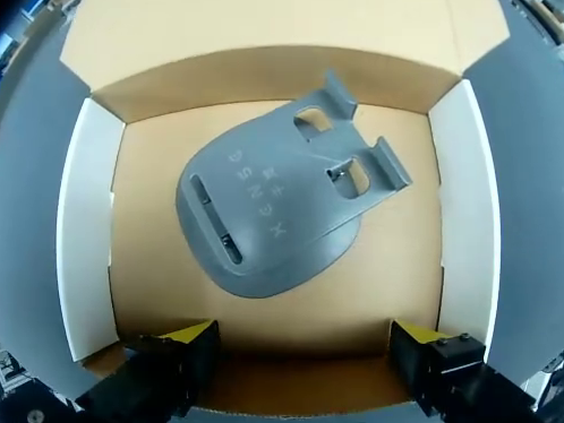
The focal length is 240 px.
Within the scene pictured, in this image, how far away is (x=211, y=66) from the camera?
98 mm

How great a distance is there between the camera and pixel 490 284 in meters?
0.074

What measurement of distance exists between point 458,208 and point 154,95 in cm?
18.1

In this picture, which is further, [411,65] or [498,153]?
[498,153]

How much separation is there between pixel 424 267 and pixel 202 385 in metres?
0.130

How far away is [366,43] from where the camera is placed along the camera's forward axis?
0.278ft

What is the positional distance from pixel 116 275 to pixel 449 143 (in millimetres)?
214

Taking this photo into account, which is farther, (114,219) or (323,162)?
(114,219)

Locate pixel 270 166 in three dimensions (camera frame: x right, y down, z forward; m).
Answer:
(-0.006, -0.021, 0.112)

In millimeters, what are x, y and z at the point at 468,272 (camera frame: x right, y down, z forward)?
(94, 28, 91)

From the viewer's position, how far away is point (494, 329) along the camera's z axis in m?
0.094

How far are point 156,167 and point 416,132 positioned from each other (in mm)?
160

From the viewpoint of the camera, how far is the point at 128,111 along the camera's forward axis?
12.3 cm

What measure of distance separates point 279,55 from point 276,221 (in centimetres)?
7.9

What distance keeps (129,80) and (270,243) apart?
0.387 ft

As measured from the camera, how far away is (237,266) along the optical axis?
108 millimetres

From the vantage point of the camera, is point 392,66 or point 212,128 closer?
point 392,66

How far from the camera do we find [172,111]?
0.128m

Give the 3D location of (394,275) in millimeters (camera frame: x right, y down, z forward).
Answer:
(60, 33, 115)

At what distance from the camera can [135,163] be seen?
13.2 centimetres

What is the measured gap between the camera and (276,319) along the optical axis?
113 millimetres
